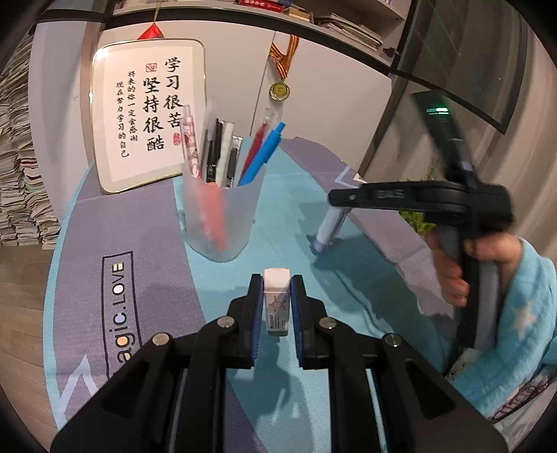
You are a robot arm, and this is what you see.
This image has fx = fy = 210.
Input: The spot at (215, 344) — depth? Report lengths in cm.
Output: 6.4 cm
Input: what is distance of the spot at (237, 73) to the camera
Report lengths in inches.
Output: 19.4 in
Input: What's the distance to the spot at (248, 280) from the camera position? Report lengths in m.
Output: 0.210 m
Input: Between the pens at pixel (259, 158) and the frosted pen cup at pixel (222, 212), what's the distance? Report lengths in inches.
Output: 2.3 in
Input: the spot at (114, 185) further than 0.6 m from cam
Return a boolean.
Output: false
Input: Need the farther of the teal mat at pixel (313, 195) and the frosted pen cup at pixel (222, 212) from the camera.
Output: the teal mat
